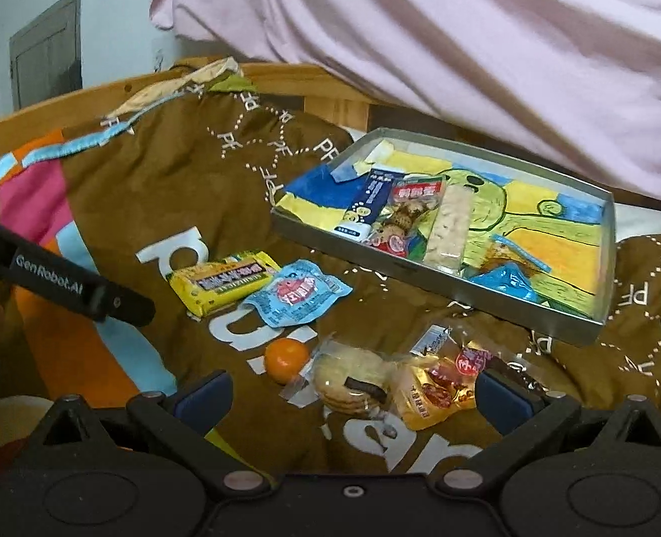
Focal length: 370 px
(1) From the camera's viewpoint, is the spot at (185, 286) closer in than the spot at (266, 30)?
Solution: Yep.
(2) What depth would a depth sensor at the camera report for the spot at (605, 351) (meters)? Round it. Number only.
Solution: 0.24
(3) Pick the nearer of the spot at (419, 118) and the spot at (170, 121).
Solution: spot at (170, 121)
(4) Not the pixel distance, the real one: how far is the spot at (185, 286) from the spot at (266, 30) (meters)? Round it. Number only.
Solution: 0.53
